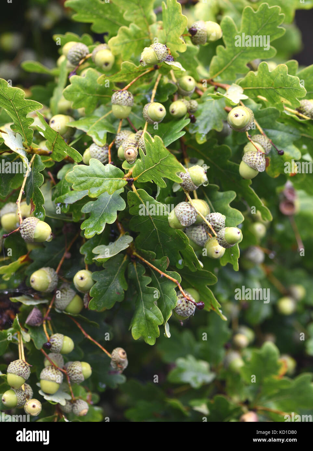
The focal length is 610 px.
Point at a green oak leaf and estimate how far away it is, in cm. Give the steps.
Location: (228, 173)
Edge pixels: (200, 144), (271, 219)
Span in the image = sqrt((271 - 200)**2 + (219 - 144)**2) = 103 px
Actual span ~ 7.6 cm
Depth = focal length * actual span / span in the image = 610 * 7.6 / 103 = 45.0 cm
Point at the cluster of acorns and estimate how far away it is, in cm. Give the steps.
Location: (197, 222)
Edge pixels: (180, 173), (221, 256)
Span in the image = sqrt((221 - 180)**2 + (256 - 173)**2) = 93 px
Actual span ~ 6.1 cm
Depth = focal length * actual span / span in the image = 610 * 6.1 / 93 = 40.0 cm
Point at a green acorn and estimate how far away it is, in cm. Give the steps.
Location: (68, 300)
Edge pixels: (60, 287), (76, 313)
Span in the image = sqrt((76 - 60)**2 + (313 - 287)**2) = 31 px
Actual span ~ 2.2 cm
Depth = focal length * actual span / span in the image = 610 * 2.2 / 31 = 43.3 cm
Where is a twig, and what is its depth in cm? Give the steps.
Location: (22, 189)
Edge pixels: (19, 223), (34, 153)
Span in the image = sqrt((34 - 19)**2 + (223 - 153)**2) = 72 px
Actual span ~ 4.6 cm
Depth = focal length * actual span / span in the image = 610 * 4.6 / 72 = 39.0 cm
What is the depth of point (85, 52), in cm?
46.3
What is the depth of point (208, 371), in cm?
58.8
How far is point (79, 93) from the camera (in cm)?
43.9
